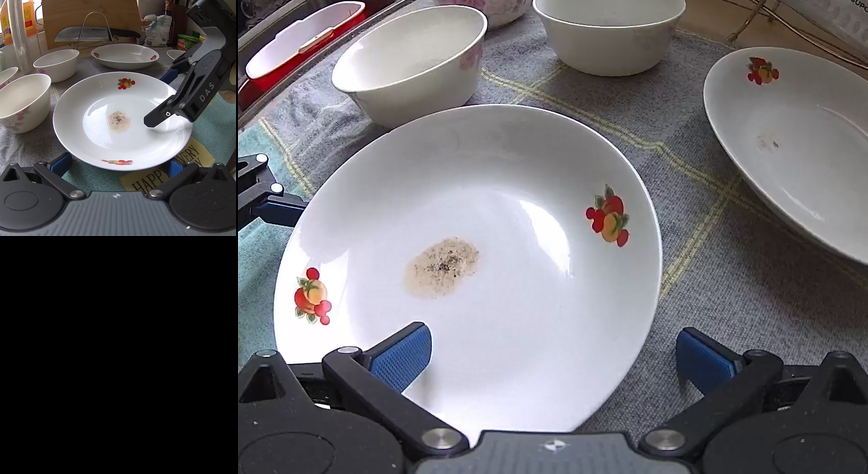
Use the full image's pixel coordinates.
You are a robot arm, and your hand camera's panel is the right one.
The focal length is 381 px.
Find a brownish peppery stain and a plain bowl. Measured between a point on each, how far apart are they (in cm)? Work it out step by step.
Brownish peppery stain: at (443, 266), depth ≈ 17.6 cm
Plain bowl: at (611, 20), depth ≈ 27.2 cm
Offset across the image ≈ 21.7 cm
Depth offset = 27.2 - 17.6 = 9.6 cm
Distance = √(offset across the image² + depth offset²) = √(21.7² + 9.6²) = 23.7 cm
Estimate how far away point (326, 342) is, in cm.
14.9
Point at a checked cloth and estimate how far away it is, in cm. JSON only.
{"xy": [715, 277], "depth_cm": 16.5}
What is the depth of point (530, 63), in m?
0.273
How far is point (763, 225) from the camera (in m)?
0.176
